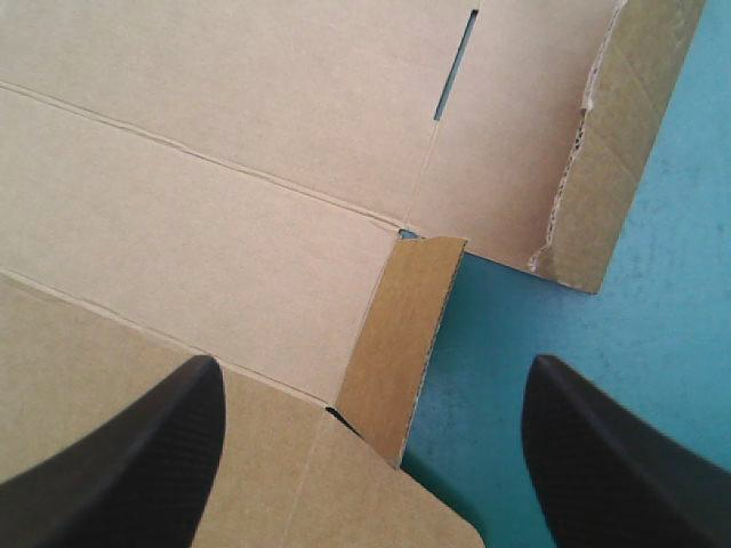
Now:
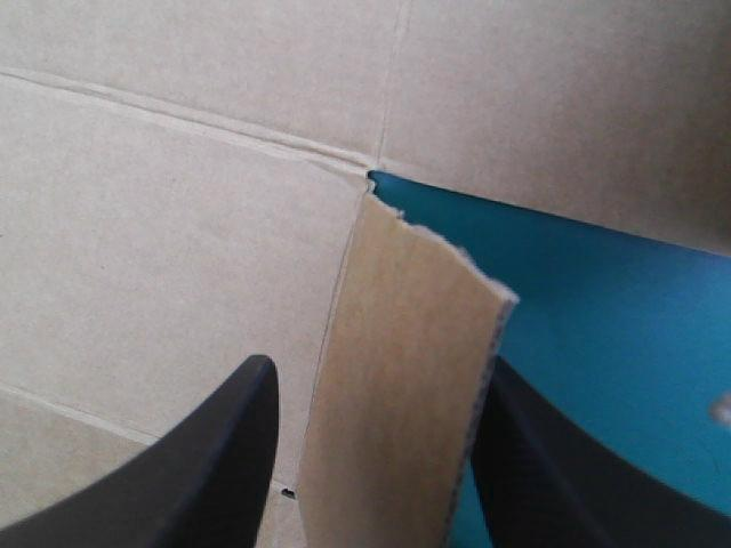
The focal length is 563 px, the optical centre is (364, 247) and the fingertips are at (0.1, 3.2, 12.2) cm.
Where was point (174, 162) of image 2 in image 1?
[295, 215]
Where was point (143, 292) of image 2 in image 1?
[262, 283]
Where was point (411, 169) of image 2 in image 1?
[421, 230]
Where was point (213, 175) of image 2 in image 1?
[315, 223]
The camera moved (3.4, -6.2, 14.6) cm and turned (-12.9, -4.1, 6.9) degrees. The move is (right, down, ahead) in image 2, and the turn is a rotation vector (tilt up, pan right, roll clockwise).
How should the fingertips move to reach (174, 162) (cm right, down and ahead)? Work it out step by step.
Same point in image 1: (295, 215)
Lens distortion: small
Without the rotation = (295, 215) rotated by (12.9, 4.1, -6.9) degrees = (323, 91)
Shift in x = 323 − 174 = 149 px
Pixels from centre = 323 − 364 = -41 px
Depth = (focal length × move right − pixels from centre × move ahead) / shift = (563 × 3.4 − (-41) × 14.6) / 149 = (1914.2 − (-598.6)) / 149 = 2512.8 / 149 = 16.9 cm
Right of the camera = (x − centre x) × depth / focal length = (174 − 364) × 16.9 / 563 = -5.7 cm
Down from the camera = (y − centre y) × depth / focal length = (162 − 247) × 16.9 / 563 = -2.6 cm
Offset = (right, down, depth) − fingertips = (-5.7, -2.6, 16.9) − (0.1, 3.2, 12.2) = (-5.8, -5.8, 4.7) cm
Between the fingers? no
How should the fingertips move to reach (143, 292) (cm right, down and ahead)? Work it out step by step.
Same point in image 1: (262, 283)
Lens distortion: small
Without the rotation = (262, 283) rotated by (12.9, 4.1, -6.9) degrees = (300, 166)
Shift in x = 300 − 143 = 157 px
Pixels from centre = 300 − 364 = -64 px
Depth = (focal length × move right − pixels from centre × move ahead) / shift = (563 × 3.4 − (-64) × 14.6) / 157 = (1914.2 − (-934.4)) / 157 = 2848.6 / 157 = 18.1 cm
Right of the camera = (x − centre x) × depth / focal length = (143 − 364) × 18.1 / 563 = -7.1 cm
Down from the camera = (y − centre y) × depth / focal length = (292 − 247) × 18.1 / 563 = 1.4 cm
Offset = (right, down, depth) − fingertips = (-7.1, 1.4, 18.1) − (0.1, 3.2, 12.2) = (-7.2, -1.8, 5.9) cm
Between the fingers? no
